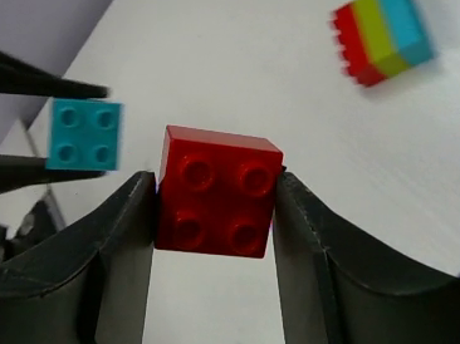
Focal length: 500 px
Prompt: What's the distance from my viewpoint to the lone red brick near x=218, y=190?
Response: The range from the camera to the lone red brick near x=218, y=190 is 13.4 centimeters.

